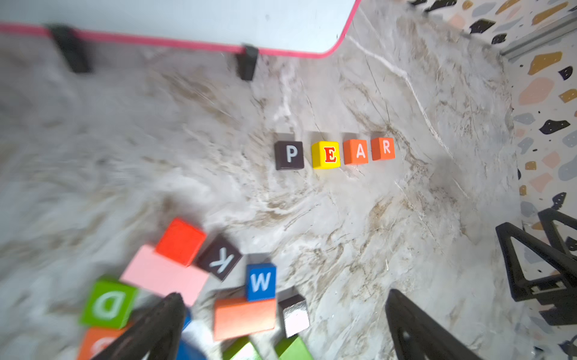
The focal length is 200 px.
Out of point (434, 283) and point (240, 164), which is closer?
point (240, 164)

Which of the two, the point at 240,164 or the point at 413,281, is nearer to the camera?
the point at 240,164

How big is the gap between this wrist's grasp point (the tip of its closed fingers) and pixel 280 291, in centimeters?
14.5

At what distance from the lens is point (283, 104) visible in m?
0.242

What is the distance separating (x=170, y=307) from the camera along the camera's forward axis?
84mm

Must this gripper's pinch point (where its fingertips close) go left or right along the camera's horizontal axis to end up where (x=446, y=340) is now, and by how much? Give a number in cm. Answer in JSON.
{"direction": "right", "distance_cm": 5.2}

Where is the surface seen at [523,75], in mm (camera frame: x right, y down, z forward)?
(621, -274, 528)

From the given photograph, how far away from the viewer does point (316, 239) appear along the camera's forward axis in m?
0.250

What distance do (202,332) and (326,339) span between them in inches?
5.87

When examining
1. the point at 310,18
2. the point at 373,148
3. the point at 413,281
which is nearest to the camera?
the point at 310,18

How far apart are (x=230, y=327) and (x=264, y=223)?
96mm

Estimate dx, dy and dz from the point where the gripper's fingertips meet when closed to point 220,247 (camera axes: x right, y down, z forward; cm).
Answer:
(-6.0, 0.2, 9.3)

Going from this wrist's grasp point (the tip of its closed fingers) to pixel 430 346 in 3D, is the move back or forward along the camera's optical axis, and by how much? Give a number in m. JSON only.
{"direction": "back", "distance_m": 0.030}

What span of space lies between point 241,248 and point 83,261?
12.5cm

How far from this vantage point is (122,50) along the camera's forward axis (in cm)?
17.7

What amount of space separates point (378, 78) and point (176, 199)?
1.059ft

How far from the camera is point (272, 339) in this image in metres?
0.220

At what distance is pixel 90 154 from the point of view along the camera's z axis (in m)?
0.165

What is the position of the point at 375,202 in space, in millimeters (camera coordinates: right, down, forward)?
(132, 21, 296)

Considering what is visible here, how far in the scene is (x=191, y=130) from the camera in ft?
0.648

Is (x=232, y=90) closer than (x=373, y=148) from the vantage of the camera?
Yes

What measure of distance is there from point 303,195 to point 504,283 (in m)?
0.541

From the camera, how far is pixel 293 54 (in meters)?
0.226

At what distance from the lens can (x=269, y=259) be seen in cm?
22.3

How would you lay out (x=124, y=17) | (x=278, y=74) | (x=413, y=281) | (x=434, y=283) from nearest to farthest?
1. (x=124, y=17)
2. (x=278, y=74)
3. (x=413, y=281)
4. (x=434, y=283)

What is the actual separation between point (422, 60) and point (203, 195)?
430 mm

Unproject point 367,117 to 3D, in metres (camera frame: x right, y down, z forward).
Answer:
(0.123, -0.097, 0.300)
